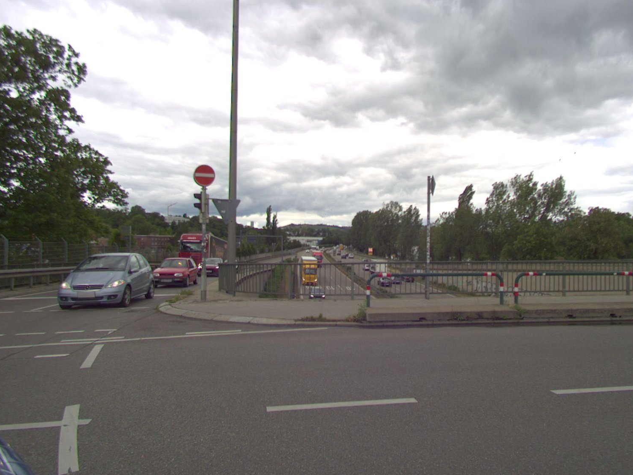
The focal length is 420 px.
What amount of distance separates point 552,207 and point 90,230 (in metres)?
75.9

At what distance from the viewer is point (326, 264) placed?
11.6m

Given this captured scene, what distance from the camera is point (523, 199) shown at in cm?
7311

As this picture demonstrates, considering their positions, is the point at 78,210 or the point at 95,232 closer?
the point at 78,210

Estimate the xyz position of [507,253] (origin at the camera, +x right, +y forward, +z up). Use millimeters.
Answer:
(34036, 74195, -2721)

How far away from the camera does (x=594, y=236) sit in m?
51.5

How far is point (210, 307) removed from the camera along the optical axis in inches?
434

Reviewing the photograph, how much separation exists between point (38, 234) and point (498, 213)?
236 ft

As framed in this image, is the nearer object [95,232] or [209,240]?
[95,232]

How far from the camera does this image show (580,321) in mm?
8683

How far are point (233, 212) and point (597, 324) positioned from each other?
9.70 m

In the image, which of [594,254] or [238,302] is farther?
[594,254]

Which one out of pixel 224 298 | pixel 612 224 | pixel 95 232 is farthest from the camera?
pixel 612 224

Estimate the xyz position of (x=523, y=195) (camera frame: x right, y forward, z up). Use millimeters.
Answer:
(36307, 73204, 7211)

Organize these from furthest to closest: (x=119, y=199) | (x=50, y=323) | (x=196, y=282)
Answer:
(x=119, y=199) → (x=196, y=282) → (x=50, y=323)

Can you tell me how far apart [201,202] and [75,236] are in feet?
62.2

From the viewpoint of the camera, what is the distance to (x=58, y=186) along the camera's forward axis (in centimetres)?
2409

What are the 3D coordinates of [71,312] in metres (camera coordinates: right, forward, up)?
(-6.63, 11.77, -1.97)

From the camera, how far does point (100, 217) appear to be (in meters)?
35.6

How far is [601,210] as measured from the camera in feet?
173

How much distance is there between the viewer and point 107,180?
31.5 m

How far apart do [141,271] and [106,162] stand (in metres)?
21.2

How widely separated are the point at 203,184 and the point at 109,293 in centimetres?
402
